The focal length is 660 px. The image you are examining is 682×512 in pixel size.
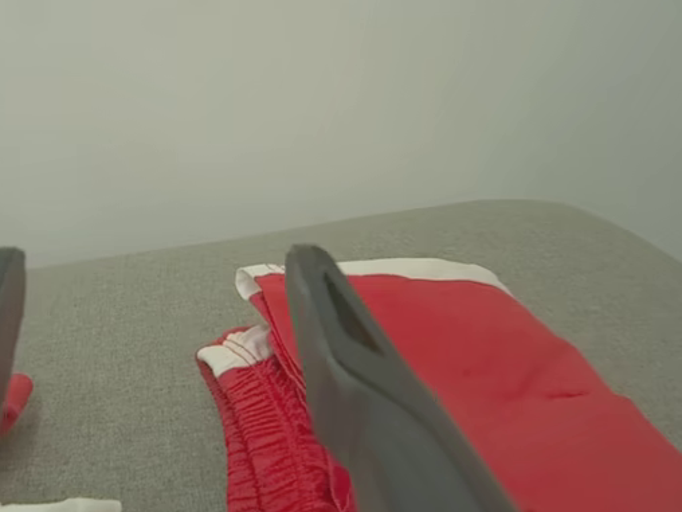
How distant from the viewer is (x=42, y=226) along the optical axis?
0.566 metres

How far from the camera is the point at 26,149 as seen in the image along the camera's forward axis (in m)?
0.527

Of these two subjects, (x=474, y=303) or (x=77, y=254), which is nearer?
(x=474, y=303)

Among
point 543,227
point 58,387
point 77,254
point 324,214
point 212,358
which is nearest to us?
point 212,358

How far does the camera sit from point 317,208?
0.644 m

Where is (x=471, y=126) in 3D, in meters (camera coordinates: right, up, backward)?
(0.117, 0.121, -0.652)

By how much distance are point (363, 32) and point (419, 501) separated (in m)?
0.546

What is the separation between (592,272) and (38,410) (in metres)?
0.322

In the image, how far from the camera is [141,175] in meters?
0.572

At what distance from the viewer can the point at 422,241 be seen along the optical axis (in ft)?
1.508

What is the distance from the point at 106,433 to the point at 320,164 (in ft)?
1.270

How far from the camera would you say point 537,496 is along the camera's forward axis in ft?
0.771

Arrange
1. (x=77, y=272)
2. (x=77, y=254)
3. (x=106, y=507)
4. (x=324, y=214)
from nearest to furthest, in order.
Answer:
(x=106, y=507) < (x=77, y=272) < (x=77, y=254) < (x=324, y=214)

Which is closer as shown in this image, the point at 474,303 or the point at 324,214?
the point at 474,303

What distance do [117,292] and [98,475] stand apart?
14.8 cm

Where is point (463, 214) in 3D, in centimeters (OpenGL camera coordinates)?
(8.4, 3.1, -50.5)

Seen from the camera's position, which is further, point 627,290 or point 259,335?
point 627,290

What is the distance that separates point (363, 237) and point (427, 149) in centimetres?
21.6

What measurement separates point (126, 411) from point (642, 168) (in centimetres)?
61.4

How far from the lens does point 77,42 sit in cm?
49.7

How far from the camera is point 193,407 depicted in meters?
0.297

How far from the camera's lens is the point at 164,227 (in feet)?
1.980

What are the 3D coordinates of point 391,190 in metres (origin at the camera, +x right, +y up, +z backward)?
(0.045, 0.063, -0.659)
